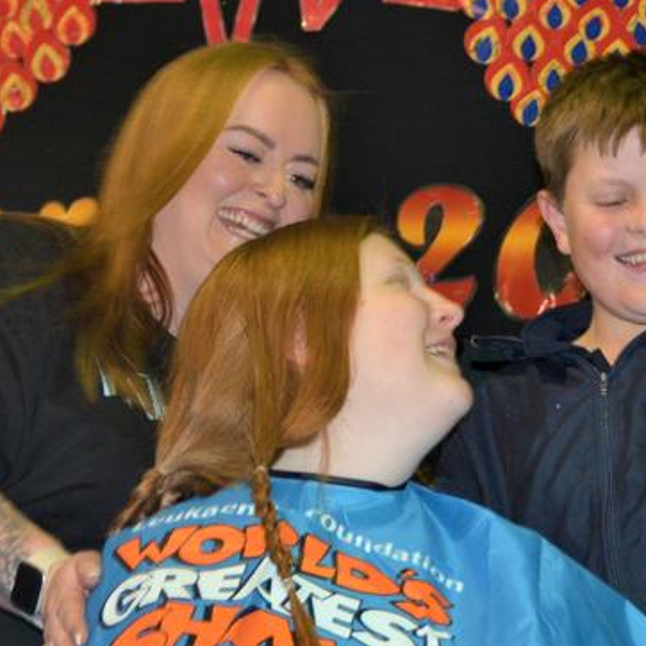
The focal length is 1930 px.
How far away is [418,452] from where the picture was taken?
1.84 m

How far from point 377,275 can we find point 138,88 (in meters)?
1.32

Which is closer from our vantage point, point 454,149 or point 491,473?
point 491,473

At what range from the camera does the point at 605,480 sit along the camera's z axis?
6.74 feet

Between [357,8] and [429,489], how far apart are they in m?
1.32

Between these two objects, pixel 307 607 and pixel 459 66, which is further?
pixel 459 66

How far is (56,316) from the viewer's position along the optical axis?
217cm

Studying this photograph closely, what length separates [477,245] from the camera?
2.95m

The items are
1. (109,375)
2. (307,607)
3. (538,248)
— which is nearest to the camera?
(307,607)

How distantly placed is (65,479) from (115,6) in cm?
126

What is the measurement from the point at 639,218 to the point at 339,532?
0.61m

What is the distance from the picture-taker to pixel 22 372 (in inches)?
82.8

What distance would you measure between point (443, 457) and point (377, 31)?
3.43ft

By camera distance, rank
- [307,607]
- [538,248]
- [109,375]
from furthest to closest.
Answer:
[538,248]
[109,375]
[307,607]

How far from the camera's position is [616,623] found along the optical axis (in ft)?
5.85

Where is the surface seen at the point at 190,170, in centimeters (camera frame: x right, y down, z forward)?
(-16, -18, 234)

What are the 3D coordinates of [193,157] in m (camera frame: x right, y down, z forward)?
(-0.16, -0.20, 2.34)

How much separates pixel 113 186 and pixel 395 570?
810mm

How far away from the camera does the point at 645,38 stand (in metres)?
3.00

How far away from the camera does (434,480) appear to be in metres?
2.15

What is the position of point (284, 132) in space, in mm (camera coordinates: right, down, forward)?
(-47, -235, 2385)

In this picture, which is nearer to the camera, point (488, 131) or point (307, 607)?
point (307, 607)

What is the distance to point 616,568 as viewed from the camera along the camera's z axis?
2004 millimetres
